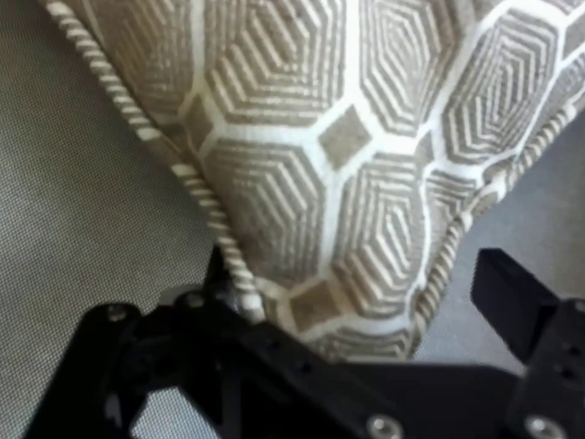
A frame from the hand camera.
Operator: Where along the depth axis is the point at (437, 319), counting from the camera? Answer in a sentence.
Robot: From where the picture was taken, the point at (437, 319) is about 22.6 centimetres away.
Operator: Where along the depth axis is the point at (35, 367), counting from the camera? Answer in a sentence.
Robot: From where the picture was taken, the point at (35, 367) is about 18.3 centimetres away.
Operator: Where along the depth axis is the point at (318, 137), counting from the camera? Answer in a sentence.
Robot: From where the picture was taken, the point at (318, 137) is about 12.2 centimetres away.
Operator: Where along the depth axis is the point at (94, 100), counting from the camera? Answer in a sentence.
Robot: From where the picture was taken, the point at (94, 100) is about 21.2 centimetres away.
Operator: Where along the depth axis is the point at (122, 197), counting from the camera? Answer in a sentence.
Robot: From where the picture was taken, the point at (122, 197) is about 20.5 centimetres away.
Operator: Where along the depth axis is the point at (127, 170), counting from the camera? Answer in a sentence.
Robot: From where the picture was taken, the point at (127, 170) is about 20.8 centimetres away.
